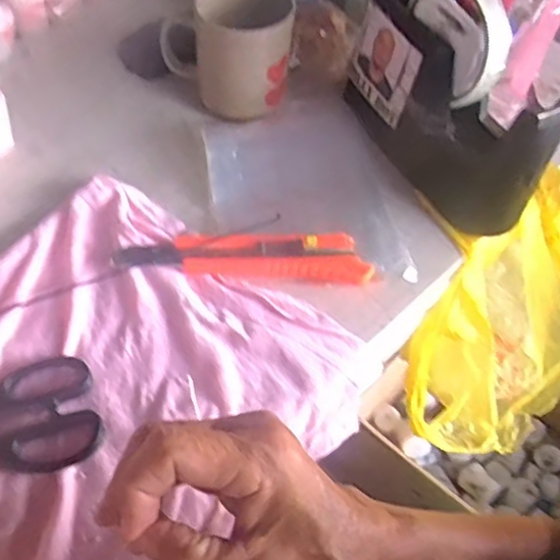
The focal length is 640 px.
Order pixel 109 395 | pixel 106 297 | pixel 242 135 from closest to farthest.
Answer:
pixel 109 395, pixel 106 297, pixel 242 135

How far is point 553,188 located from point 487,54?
0.351 ft

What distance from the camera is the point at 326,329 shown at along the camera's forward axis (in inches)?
16.56

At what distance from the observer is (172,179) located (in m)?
0.491

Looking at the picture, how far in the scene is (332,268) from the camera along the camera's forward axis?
433 mm

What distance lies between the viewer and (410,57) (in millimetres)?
464

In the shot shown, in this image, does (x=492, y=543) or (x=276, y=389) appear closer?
(x=492, y=543)

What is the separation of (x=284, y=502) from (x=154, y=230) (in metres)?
0.252

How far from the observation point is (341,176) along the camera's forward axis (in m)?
0.502

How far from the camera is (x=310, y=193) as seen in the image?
1.602 ft

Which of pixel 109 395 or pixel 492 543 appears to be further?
pixel 109 395

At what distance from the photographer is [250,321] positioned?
1.353 ft

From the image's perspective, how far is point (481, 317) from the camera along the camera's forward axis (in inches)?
18.87

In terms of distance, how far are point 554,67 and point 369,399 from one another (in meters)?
0.449

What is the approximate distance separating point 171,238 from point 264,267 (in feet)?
0.227

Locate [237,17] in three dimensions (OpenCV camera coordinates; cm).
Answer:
(-3.2, -18.8, 46.6)

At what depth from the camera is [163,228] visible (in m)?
0.454

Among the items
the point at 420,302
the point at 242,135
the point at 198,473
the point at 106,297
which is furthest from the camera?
the point at 242,135

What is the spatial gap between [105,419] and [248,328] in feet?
0.349

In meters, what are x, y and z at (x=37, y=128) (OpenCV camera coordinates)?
(-0.204, -0.127, 0.521)

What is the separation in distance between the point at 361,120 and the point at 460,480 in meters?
0.535

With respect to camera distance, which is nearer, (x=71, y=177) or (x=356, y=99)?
(x=71, y=177)

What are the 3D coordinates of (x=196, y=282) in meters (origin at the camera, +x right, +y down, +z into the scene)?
(-0.057, 0.002, 0.427)
